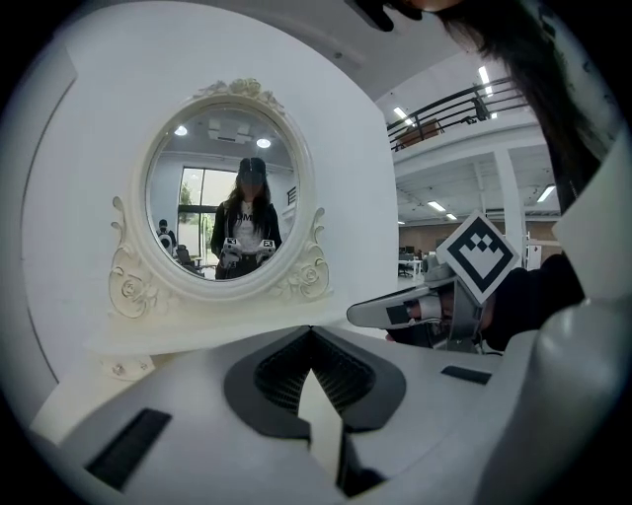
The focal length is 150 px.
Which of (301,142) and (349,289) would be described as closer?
(301,142)

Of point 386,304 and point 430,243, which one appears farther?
point 430,243

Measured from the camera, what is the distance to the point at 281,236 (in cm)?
44.2

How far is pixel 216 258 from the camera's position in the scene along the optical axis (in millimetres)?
362

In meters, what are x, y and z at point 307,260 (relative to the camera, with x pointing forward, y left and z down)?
(0.474, 0.019, 0.033)

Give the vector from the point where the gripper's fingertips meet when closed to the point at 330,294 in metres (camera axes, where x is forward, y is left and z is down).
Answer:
(0.417, -0.053, 0.107)

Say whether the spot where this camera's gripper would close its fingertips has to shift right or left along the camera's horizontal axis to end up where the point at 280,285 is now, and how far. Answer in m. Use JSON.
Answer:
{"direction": "left", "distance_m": 0.106}

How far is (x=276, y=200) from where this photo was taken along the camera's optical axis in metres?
0.436

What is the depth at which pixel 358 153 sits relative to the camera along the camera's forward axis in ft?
2.009

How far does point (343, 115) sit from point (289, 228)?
2.034 feet

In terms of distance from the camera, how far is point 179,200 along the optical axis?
11.97 inches

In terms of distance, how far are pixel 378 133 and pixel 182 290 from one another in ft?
3.880

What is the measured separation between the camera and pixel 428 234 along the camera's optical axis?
15.041 ft

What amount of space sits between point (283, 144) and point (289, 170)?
0.095 metres

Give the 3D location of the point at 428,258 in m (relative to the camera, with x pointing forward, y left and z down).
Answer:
(0.156, -0.140, 0.010)

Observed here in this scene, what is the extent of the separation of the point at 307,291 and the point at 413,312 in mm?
380

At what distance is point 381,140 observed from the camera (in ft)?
2.451

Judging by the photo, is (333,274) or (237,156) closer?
(237,156)

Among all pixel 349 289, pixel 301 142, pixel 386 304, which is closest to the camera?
pixel 386 304

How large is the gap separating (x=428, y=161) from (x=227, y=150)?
2.959m

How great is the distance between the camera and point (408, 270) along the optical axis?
16.641ft

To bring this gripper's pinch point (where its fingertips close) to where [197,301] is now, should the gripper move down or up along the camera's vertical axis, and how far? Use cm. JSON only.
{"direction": "down", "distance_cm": 7.4}

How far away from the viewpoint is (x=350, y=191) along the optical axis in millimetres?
576

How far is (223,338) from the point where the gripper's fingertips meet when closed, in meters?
0.274

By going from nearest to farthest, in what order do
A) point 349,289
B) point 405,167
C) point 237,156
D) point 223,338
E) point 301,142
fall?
point 223,338, point 237,156, point 301,142, point 349,289, point 405,167

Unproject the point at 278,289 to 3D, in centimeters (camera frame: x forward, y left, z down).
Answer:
(43.1, 10.3, 11.7)

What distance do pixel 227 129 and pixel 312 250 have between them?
0.472 meters
